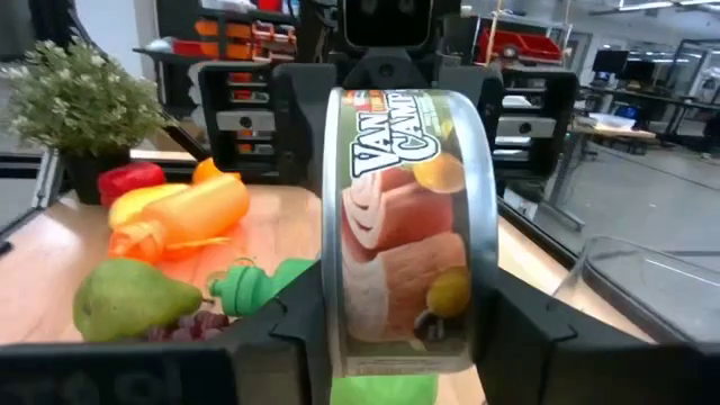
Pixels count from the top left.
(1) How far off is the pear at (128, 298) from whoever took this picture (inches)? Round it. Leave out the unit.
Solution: 11
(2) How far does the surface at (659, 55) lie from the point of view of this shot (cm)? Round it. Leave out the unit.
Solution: 470
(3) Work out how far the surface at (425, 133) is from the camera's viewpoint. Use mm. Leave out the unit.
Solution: 89
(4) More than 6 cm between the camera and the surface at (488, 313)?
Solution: yes
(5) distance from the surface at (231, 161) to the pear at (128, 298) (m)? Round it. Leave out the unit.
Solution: 0.16
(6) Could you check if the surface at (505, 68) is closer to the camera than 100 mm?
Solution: no
